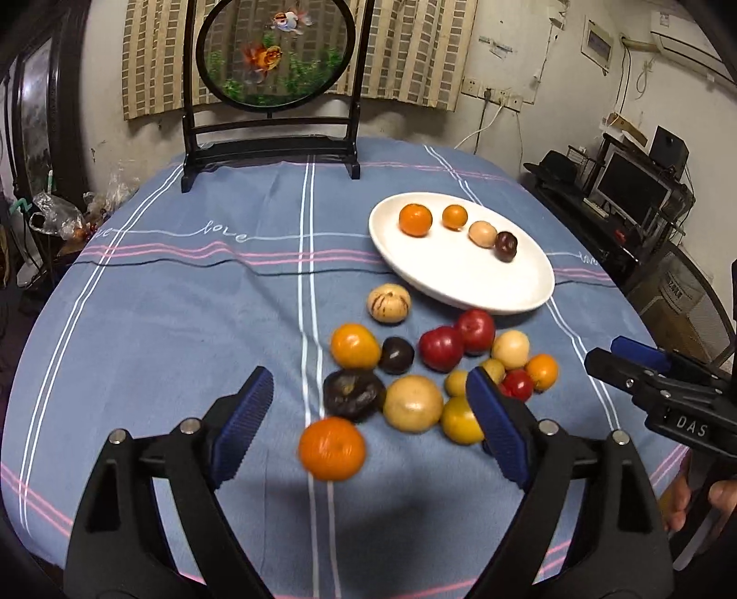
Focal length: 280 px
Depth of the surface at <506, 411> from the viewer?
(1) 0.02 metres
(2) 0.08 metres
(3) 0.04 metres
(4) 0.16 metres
(2) 0.08 metres
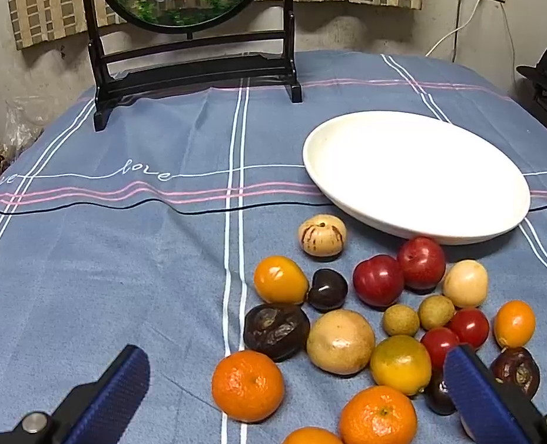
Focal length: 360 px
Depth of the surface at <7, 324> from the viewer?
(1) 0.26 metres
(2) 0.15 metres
(1) 0.26 metres
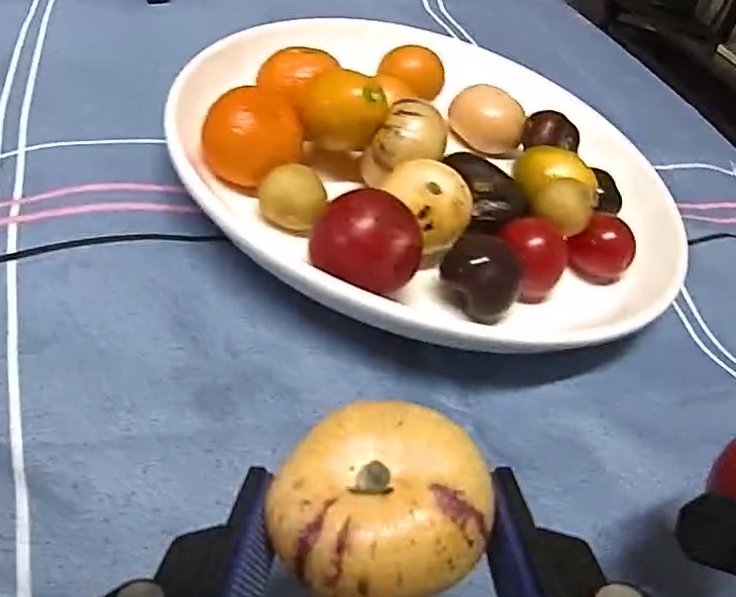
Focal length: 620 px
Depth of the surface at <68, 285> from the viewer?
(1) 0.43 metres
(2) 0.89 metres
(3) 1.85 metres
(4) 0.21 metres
(4) 0.21 metres
